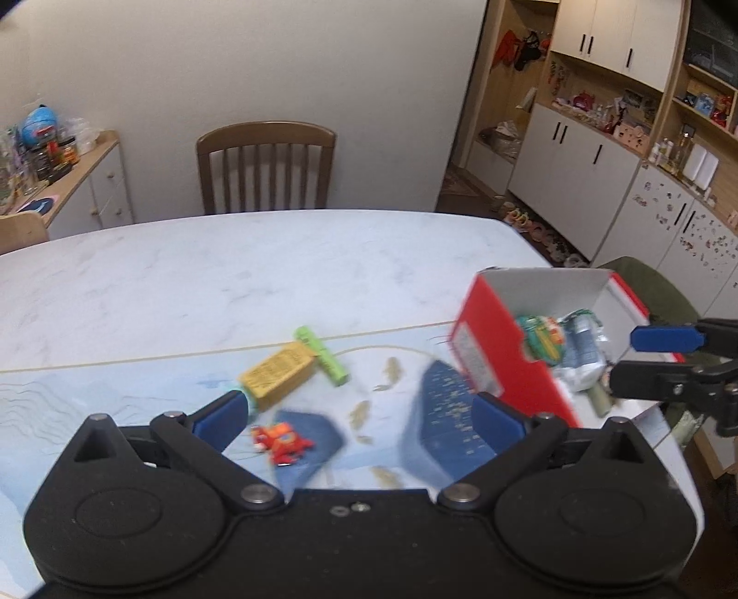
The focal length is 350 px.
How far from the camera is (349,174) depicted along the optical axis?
1272mm

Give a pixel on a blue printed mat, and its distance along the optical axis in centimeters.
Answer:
(92,392), 28.8 centimeters

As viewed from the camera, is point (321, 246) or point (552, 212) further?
point (552, 212)

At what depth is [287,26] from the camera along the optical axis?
792 millimetres

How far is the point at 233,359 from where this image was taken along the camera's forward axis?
1.177 ft

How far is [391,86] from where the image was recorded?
1051 millimetres

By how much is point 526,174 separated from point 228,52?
2.27 m

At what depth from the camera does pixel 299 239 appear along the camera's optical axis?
53.6 centimetres

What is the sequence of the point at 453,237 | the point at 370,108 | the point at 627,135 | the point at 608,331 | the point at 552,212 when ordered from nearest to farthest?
the point at 608,331, the point at 453,237, the point at 370,108, the point at 627,135, the point at 552,212

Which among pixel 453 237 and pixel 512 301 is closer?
pixel 512 301

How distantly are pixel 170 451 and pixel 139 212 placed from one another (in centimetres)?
134.0

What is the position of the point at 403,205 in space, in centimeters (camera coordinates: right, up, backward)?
(17.9, 47.9, -145.6)

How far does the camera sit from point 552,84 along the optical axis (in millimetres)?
1889

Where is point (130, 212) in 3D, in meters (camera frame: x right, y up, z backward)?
(-0.864, 0.381, -1.031)

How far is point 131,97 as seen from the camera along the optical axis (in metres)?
0.76

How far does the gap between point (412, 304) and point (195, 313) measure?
28.6 cm

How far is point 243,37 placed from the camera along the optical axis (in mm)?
773

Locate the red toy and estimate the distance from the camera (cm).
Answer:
[282, 443], 28.6 cm

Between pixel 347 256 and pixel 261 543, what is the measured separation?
493mm
